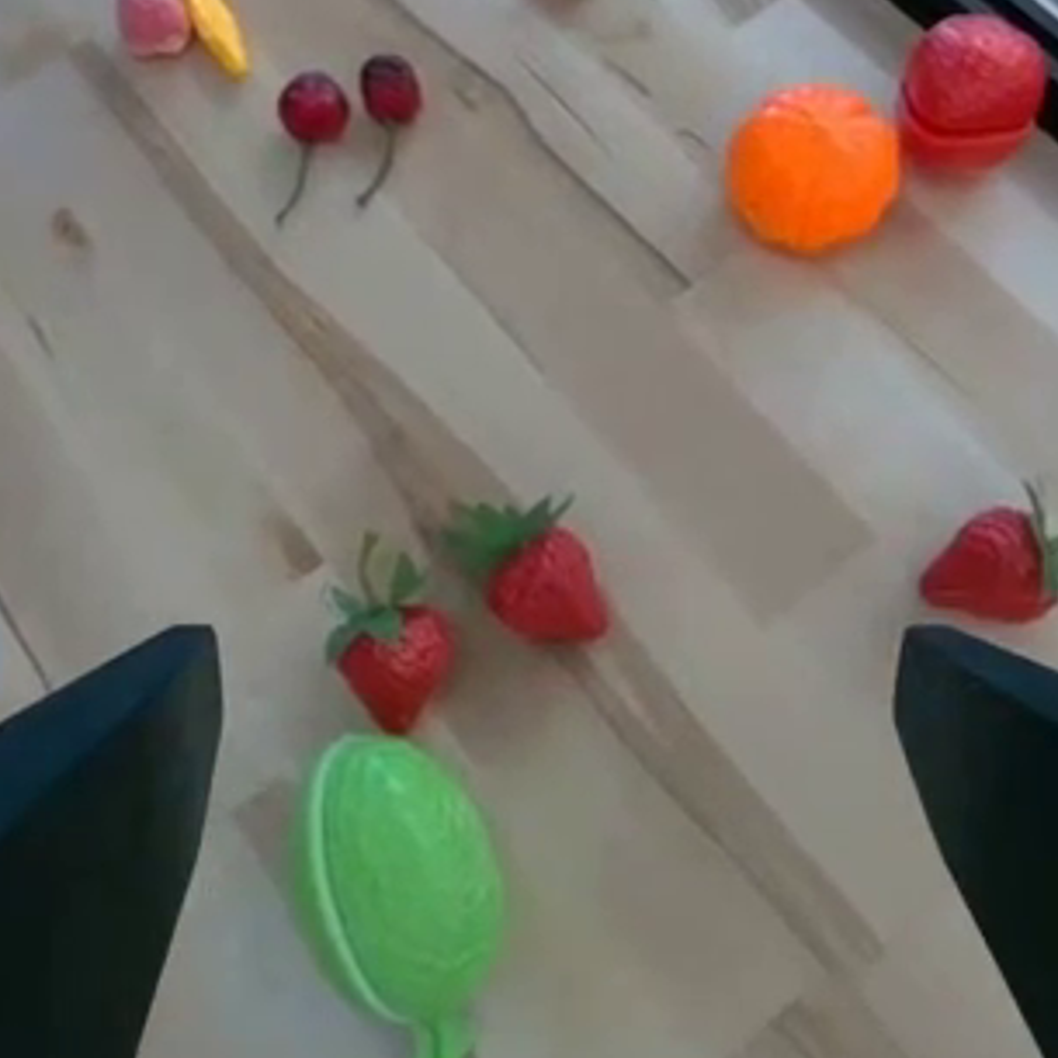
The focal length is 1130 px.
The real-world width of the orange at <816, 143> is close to 0.049 meters.
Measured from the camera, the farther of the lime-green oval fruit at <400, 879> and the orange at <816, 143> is the orange.
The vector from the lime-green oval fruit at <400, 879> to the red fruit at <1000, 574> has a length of 0.174 meters.
